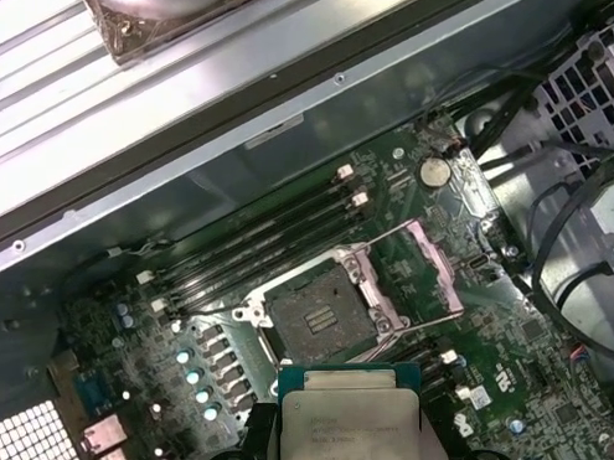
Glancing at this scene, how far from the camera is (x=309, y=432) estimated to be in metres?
0.15

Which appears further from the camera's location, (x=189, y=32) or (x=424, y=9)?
(x=189, y=32)

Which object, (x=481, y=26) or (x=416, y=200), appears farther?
(x=416, y=200)

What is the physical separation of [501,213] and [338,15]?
7.47 inches

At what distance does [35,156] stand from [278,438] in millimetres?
318

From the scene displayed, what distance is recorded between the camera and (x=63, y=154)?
371 millimetres

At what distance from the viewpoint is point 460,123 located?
1.156ft

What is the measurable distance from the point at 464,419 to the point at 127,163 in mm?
262

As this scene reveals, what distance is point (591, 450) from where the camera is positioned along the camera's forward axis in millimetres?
312

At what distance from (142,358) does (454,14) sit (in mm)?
278

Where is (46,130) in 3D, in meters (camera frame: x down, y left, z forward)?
(-0.074, 0.195, 0.372)

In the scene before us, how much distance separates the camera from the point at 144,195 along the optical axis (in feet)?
0.62

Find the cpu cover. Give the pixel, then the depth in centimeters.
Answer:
(433, 264), 32.7 centimeters

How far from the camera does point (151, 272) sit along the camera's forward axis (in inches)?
12.74

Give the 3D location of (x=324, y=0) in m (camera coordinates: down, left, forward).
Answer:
(-0.173, -0.013, 0.372)

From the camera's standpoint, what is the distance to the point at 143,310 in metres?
0.33

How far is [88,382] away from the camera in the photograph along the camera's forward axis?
1.062ft
